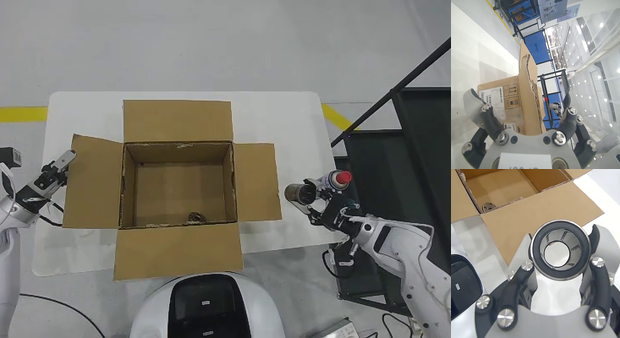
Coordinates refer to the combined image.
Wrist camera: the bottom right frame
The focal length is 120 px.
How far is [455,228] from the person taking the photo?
0.41 m

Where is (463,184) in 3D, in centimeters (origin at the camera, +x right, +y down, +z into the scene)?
(-15.9, -14.9, 26.4)

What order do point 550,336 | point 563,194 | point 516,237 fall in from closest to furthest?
point 550,336 < point 516,237 < point 563,194

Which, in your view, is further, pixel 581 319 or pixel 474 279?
pixel 474 279

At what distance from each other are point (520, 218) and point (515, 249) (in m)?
0.06

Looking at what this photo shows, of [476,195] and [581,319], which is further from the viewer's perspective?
[476,195]

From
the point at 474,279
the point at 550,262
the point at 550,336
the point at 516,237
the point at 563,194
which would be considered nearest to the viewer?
the point at 550,336

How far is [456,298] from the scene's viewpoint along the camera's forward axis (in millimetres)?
676

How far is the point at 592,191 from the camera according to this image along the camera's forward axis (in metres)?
0.48

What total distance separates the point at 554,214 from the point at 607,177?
1.85 metres

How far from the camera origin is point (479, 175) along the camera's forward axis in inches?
18.04

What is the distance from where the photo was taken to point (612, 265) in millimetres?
78

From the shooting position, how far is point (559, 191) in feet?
0.87

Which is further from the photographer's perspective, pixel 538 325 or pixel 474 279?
pixel 474 279

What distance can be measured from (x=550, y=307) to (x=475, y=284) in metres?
0.49

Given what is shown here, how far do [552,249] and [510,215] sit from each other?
19.6cm

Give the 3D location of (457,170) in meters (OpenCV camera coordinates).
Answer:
(-0.180, -0.187, 0.270)

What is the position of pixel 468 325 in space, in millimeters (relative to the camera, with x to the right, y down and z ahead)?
(-272, 293, 565)

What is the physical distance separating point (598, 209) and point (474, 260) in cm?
35.9

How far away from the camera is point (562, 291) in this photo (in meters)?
0.36

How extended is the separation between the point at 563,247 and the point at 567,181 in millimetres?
202

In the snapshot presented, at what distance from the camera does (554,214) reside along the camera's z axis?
24.2 centimetres

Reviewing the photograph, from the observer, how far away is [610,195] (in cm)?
133.6
